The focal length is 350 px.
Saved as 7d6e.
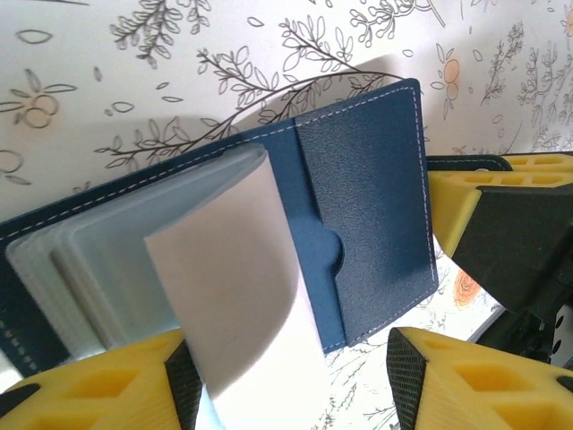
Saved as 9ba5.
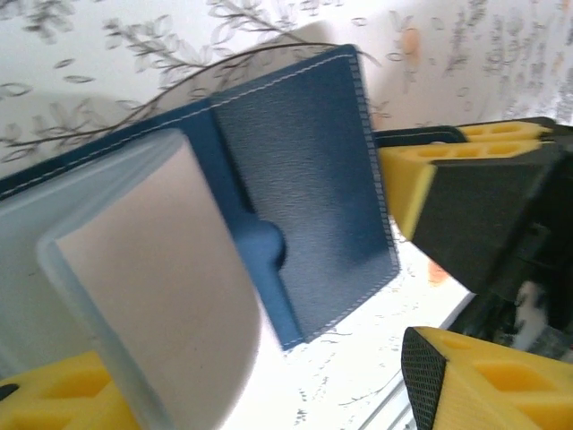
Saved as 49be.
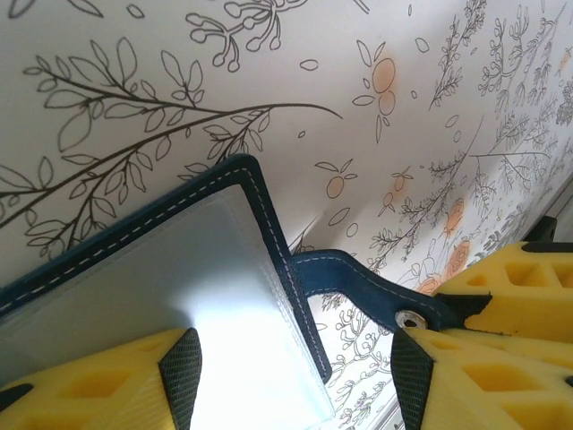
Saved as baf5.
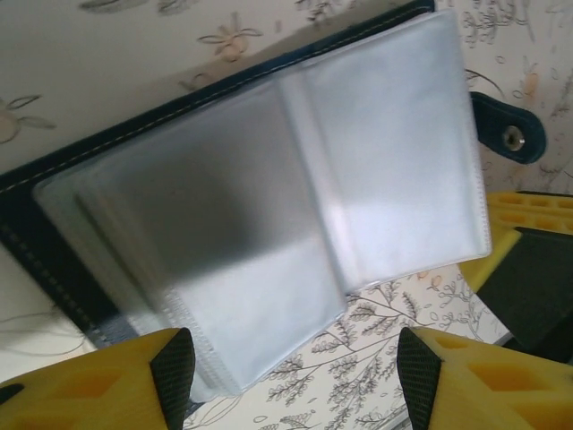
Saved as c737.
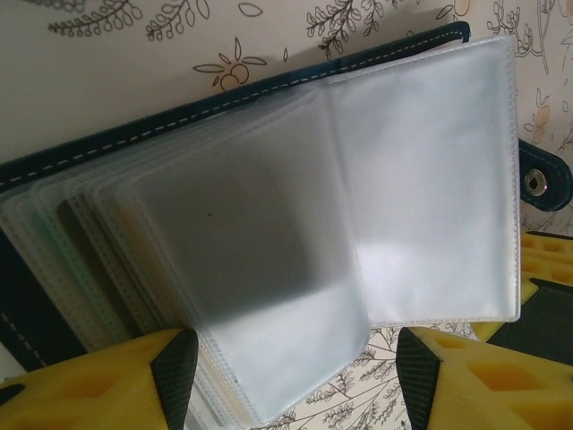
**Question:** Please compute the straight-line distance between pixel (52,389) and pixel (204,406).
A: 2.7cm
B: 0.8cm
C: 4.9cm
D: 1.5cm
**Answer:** C: 4.9cm

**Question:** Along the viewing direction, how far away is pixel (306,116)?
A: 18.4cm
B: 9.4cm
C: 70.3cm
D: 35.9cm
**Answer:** B: 9.4cm

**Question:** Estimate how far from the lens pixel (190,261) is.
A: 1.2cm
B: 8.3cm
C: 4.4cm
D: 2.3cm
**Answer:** B: 8.3cm

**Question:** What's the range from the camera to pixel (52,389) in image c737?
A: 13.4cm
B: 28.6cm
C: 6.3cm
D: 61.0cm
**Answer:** C: 6.3cm

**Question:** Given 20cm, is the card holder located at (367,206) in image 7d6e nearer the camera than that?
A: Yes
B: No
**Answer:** A: Yes

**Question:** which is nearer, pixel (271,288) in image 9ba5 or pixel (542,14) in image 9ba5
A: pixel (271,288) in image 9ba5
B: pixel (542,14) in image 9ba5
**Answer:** A: pixel (271,288) in image 9ba5

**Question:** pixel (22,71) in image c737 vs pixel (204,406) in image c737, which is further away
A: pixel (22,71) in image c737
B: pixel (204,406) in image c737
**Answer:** B: pixel (204,406) in image c737

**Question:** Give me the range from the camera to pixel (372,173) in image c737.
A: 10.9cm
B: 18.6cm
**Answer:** A: 10.9cm

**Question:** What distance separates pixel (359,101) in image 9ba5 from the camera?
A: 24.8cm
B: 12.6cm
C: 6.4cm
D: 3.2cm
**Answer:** B: 12.6cm

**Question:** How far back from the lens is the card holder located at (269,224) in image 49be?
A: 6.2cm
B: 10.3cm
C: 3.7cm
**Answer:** B: 10.3cm

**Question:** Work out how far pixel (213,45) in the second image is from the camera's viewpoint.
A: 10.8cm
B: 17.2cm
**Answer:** A: 10.8cm

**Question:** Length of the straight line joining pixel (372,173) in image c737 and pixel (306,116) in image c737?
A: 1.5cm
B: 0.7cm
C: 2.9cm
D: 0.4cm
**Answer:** C: 2.9cm

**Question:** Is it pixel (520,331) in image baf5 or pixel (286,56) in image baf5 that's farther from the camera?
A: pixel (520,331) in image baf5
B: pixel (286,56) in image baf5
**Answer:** A: pixel (520,331) in image baf5

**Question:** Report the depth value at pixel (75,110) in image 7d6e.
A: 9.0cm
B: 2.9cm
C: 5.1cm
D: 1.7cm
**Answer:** A: 9.0cm

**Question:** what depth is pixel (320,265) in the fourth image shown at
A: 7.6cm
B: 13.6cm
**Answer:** B: 13.6cm

